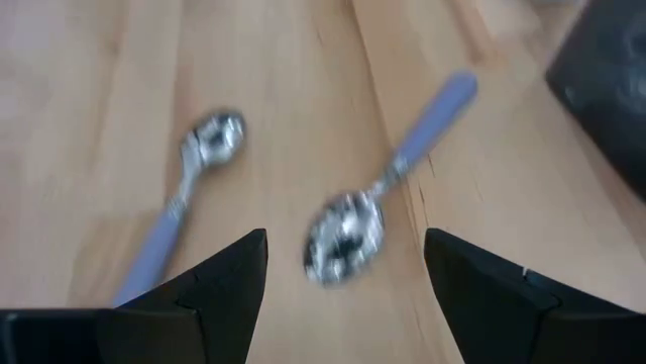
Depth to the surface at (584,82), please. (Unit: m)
Looks like 0.193m.
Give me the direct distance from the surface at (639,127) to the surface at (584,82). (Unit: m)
They're about 0.039m apart.
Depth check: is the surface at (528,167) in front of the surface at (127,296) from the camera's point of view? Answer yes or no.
no
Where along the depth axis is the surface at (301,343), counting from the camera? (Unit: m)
Roughly 0.155m from the viewpoint.
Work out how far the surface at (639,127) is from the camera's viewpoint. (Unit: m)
Roughly 0.171m from the viewpoint.
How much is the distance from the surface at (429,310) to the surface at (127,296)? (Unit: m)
approx 0.150m
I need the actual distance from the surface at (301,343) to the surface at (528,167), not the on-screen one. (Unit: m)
I'd say 0.160m.
